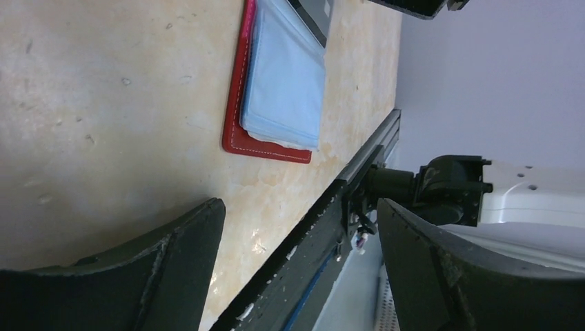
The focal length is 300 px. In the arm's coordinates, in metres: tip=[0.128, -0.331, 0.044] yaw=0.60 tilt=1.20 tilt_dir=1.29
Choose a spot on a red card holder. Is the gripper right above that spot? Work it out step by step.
Red card holder: at (238, 144)
Going straight down, the gripper lands at: (235, 193)
Offset right in the image ≈ 0.000 m
Offset up in the image ≈ 0.028 m
Image right, in the arm's axes = (cos(yaw), sin(yaw)) = (cos(0.60), sin(0.60)) = (0.825, 0.565)
Image up, in the arm's axes = (-sin(yaw), cos(yaw)) = (-0.565, 0.825)
Move = offset right * image right + offset up * image up = 0.000 * (0.825, 0.565) + 0.028 * (-0.565, 0.825) = (-0.016, 0.023) m
New position = tip + move = (0.128, -0.331) + (-0.016, 0.023) = (0.112, -0.308) m
Length of the move = sqrt((-0.016)^2 + 0.023^2) = 0.028 m
Lined up (within 0.02 m)? 0.028 >= 0.02, so no
